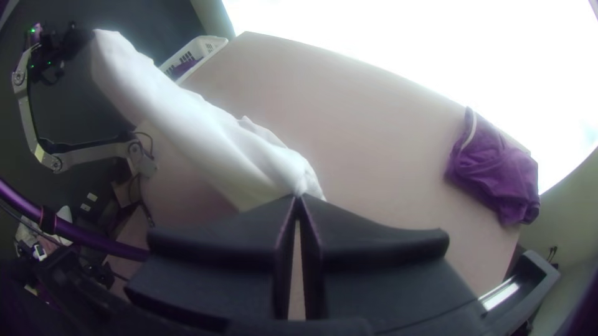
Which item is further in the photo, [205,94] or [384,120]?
[205,94]

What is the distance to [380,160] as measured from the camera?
0.43 metres

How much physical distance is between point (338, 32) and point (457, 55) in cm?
45.8

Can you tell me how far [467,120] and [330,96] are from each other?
0.37 m

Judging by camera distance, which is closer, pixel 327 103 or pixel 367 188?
pixel 367 188

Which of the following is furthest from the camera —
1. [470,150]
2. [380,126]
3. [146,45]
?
[146,45]

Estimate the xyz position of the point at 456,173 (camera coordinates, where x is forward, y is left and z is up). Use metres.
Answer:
(0.348, -0.320, -0.064)

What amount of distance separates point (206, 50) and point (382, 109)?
104.5 centimetres

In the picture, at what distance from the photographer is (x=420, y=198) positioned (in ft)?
1.20

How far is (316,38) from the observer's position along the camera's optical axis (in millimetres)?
856

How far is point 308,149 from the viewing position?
481 mm

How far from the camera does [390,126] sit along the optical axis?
0.47 metres

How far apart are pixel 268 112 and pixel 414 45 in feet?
1.70

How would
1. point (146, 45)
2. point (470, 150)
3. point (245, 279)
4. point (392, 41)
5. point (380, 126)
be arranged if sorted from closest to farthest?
point (245, 279), point (470, 150), point (380, 126), point (392, 41), point (146, 45)

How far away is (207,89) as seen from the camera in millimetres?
692

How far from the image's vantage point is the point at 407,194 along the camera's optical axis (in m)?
0.38

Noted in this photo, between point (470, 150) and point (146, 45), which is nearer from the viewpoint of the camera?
point (470, 150)

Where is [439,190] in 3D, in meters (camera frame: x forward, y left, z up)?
(0.363, -0.286, -0.097)

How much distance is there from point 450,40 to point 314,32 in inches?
22.09

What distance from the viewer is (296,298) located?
1.024ft

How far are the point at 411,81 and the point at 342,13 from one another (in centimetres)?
37.1

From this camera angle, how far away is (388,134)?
0.46 metres

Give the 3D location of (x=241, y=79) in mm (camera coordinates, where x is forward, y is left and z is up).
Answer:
(673, 193, 209)
